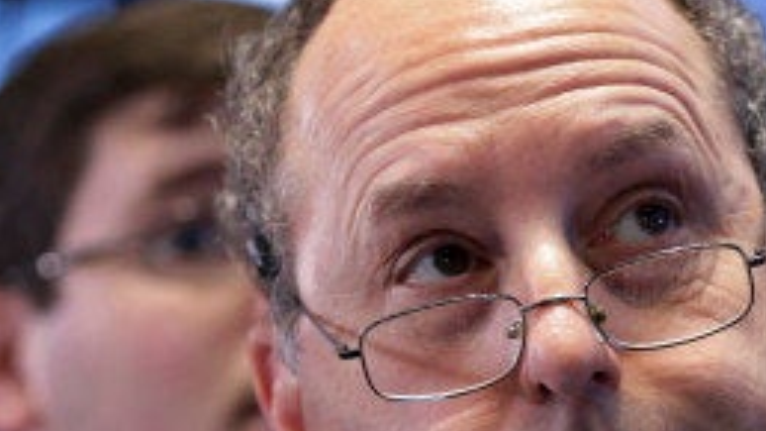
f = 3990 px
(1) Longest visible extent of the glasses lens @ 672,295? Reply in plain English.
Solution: Probably 4.6 cm.
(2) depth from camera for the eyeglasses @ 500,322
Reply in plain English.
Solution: Close to 115.2 cm.
